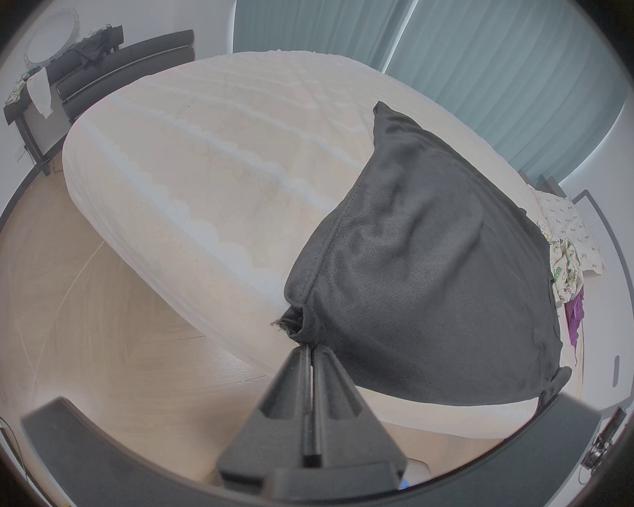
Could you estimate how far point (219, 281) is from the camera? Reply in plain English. The depth of point (219, 281) is 102 mm.
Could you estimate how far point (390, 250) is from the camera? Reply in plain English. The depth of point (390, 250) is 120 mm.
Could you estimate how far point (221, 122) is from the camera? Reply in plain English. The depth of point (221, 122) is 158 mm.
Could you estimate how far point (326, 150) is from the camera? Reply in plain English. The depth of point (326, 150) is 174 mm.
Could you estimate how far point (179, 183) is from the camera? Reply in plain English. The depth of point (179, 183) is 115 mm.
